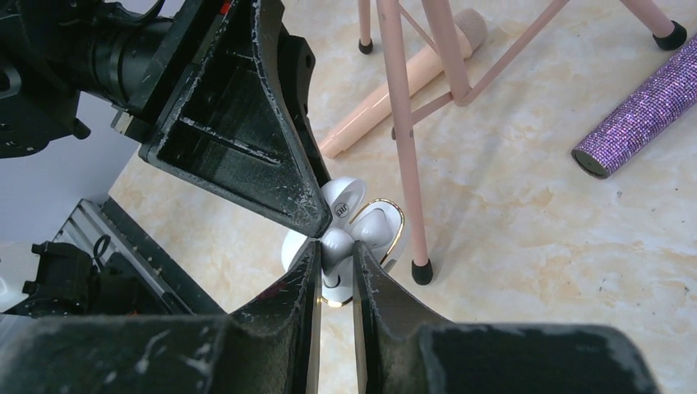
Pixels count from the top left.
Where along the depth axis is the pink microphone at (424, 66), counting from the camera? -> It's about 40.5 centimeters away.
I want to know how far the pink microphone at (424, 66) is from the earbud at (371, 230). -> Looks like 31.1 centimeters.
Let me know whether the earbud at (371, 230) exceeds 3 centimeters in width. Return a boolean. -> False
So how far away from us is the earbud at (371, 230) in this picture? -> Around 15.4 centimeters.
